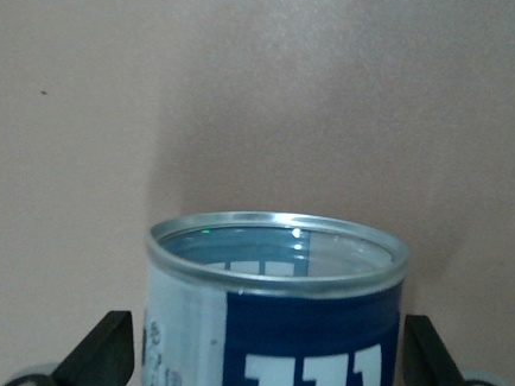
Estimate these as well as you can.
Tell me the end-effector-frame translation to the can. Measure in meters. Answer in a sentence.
From the current fingertip position, the can is reached by moving 0.005m right, 0.035m up and 0.062m back.
